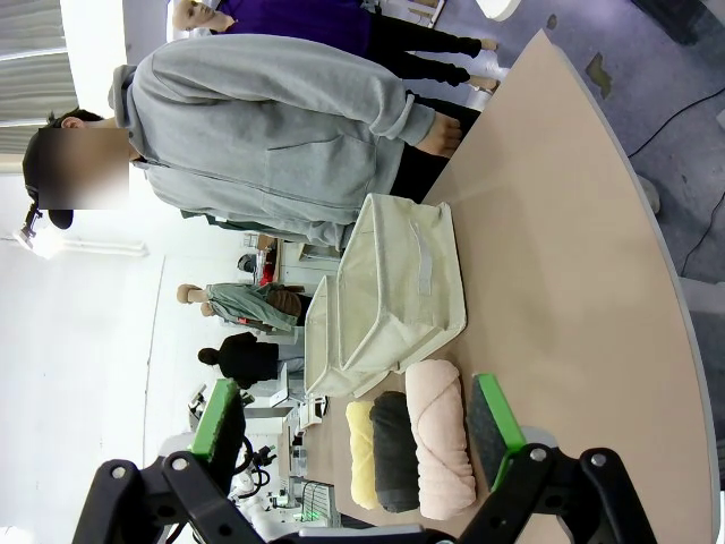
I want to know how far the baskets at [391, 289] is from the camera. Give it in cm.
54.2
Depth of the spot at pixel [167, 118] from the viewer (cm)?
60.8
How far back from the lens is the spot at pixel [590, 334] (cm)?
34.5
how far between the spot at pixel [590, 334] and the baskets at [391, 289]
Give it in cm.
26.8
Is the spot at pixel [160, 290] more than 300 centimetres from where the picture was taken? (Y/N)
Y.
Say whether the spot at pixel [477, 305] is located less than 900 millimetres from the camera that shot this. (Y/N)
Y.
